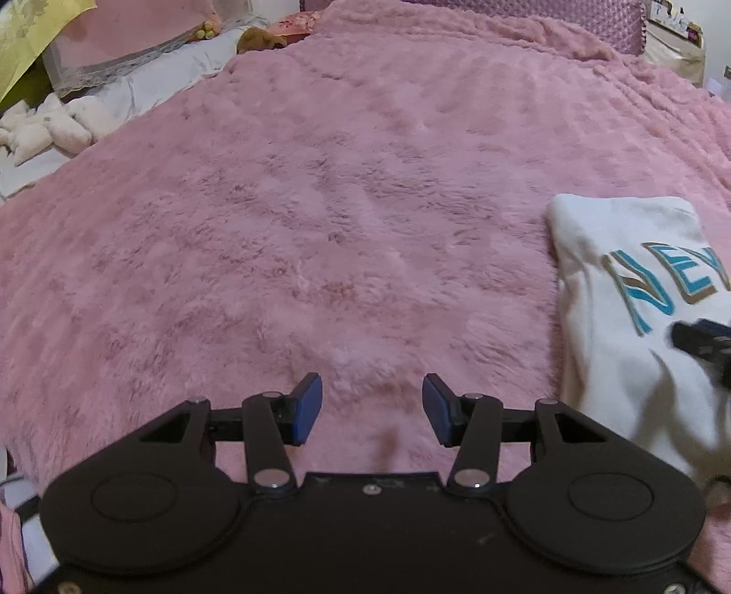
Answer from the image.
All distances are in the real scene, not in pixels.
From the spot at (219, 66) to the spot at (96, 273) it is 119.4 centimetres.
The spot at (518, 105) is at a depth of 51.9 centimetres.
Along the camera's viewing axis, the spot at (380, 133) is 43.3 centimetres out.
